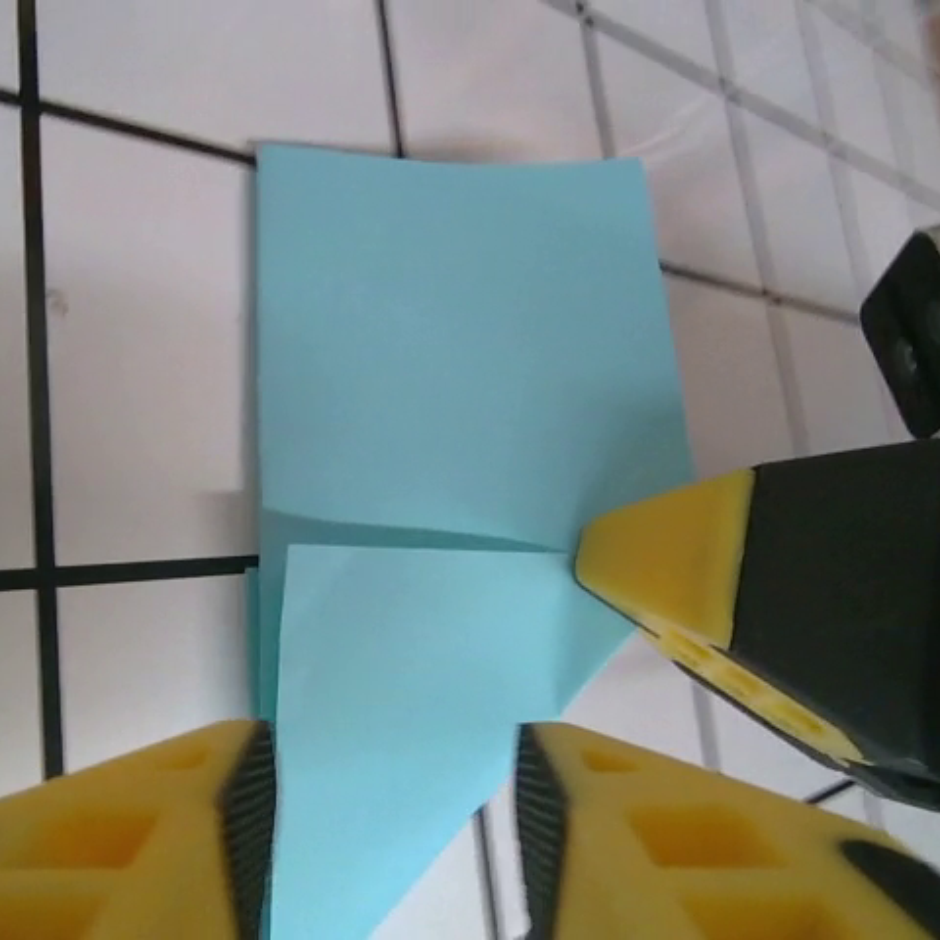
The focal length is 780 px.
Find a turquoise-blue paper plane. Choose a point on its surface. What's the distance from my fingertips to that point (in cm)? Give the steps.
Where the fingertips would meet: pixel (395, 756), depth ~ 9.4 cm
Turquoise-blue paper plane: pixel (469, 376), depth ~ 20.2 cm
Ahead = object depth - fingertip depth = 20.2 - 9.4 = 10.8 cm
Right of the fingertips ~ 2.1 cm
Down from the fingertips ~ -6.0 cm
Total distance = sqrt(ahead**2 + right**2 + down**2) = sqrt(10.8**2 + 2.1**2 + (-6.0)**2) = 12.5 cm
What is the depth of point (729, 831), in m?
0.070
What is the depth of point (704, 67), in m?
0.344
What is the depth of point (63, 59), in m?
0.169
